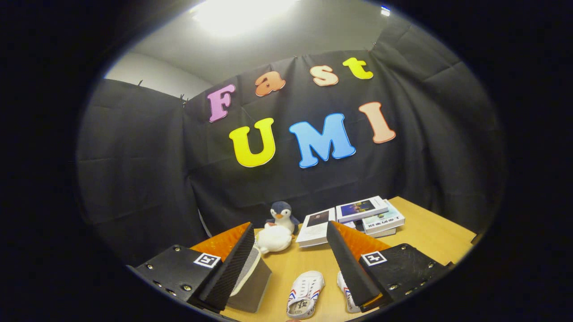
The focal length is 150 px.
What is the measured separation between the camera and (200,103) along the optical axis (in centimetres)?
104.0

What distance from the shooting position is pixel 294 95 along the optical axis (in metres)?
0.903

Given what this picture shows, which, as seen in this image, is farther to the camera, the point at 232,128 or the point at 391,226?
the point at 232,128

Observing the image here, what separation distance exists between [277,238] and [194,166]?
962 millimetres

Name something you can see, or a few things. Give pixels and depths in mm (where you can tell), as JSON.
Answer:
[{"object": "plush penguin", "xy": [282, 215], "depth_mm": 671}, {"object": "storage box", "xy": [252, 281]}, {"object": "table", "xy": [430, 232]}, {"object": "white soft toy", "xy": [274, 238], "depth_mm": 552}]

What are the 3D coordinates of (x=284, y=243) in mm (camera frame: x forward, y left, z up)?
(539, 28, -367)

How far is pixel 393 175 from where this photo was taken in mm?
789

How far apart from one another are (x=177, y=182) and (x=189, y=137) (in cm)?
45.3

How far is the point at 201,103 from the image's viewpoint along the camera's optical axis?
3.403ft

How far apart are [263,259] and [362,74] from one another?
1448mm

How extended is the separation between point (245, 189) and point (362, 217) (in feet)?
2.464

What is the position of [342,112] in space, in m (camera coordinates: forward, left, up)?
(0.849, -0.336, 0.399)

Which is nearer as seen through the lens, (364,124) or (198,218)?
(364,124)

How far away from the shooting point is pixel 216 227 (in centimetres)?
101.1

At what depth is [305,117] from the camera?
0.895m

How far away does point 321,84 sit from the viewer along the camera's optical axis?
0.870m

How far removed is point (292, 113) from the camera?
909 millimetres

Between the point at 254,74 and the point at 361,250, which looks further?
the point at 254,74
